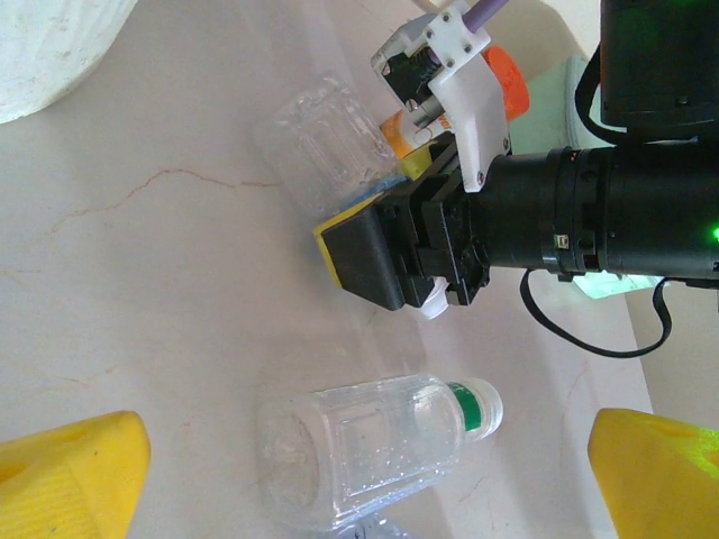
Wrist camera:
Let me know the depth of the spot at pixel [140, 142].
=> The depth is 22.6 cm.
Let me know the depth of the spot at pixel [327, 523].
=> The depth is 19.0 cm.
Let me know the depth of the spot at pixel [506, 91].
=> The depth is 29.5 cm.
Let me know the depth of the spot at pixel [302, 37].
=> The depth is 33.6 cm.
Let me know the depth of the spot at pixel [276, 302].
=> The depth is 25.5 cm.
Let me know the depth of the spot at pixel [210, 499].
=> The depth is 20.2 cm.
